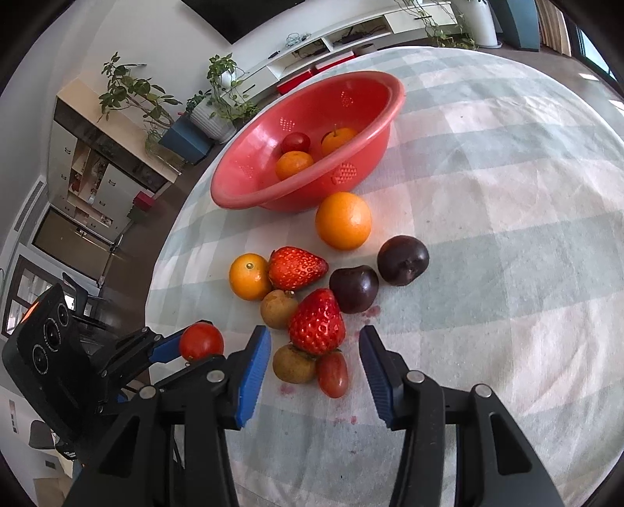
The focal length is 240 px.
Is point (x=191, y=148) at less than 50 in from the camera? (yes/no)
no
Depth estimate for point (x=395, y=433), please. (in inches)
roughly 4.0 in
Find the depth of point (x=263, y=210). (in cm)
roughly 24.5 cm
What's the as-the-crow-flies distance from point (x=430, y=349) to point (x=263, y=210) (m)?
roughly 0.205 m
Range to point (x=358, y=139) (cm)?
roughly 12.0 cm
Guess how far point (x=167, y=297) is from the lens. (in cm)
roughly 29.0 cm
